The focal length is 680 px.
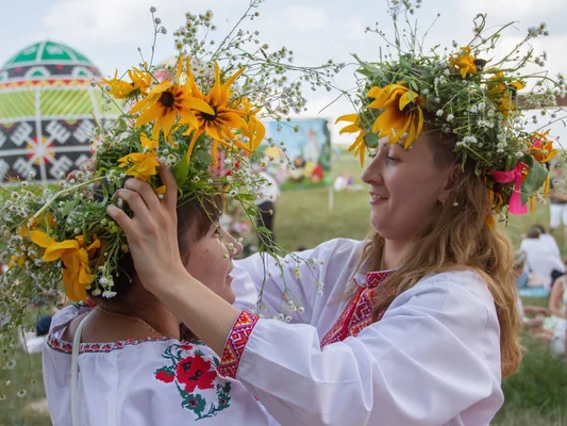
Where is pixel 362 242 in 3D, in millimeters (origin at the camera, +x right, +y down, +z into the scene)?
(299, 111, 2600)

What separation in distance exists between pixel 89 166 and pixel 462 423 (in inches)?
48.9

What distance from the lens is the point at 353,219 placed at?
1481cm

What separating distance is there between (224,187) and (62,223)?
418mm

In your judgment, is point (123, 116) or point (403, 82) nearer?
point (123, 116)

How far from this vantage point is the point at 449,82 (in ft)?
6.80

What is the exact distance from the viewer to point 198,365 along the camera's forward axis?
1842mm

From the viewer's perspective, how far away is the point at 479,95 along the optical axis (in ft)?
6.86

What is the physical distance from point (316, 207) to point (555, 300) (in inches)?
352

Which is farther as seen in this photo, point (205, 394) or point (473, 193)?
point (473, 193)

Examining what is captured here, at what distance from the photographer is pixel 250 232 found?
1135cm

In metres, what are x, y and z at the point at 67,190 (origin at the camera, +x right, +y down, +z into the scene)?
(-0.52, -0.05, 1.63)

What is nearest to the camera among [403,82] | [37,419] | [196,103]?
[196,103]

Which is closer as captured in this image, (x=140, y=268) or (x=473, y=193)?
(x=140, y=268)

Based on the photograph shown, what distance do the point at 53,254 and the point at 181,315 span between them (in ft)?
1.10

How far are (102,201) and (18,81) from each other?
19.9 feet

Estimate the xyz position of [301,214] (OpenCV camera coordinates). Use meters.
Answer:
(0.40, 0.04, 15.30)

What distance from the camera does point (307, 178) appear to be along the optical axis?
1413cm

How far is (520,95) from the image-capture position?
220 cm

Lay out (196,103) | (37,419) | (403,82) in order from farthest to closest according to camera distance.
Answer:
(37,419) > (403,82) > (196,103)

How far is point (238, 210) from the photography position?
877cm

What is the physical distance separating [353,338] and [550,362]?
15.9 feet

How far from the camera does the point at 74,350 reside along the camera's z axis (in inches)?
71.4
